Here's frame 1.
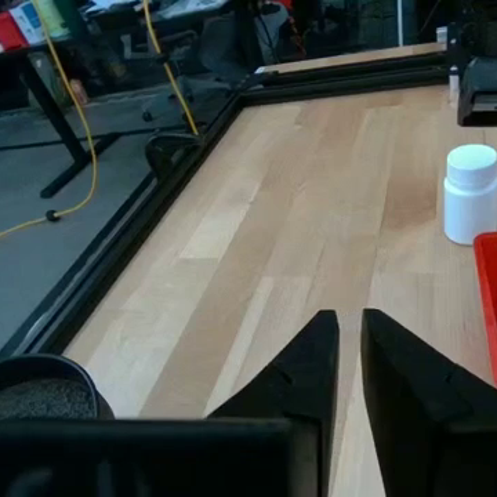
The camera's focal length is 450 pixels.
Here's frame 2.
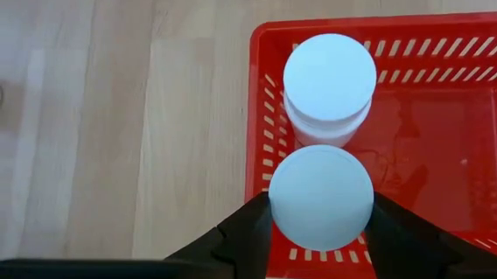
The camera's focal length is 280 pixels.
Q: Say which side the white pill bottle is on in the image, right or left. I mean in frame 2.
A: right
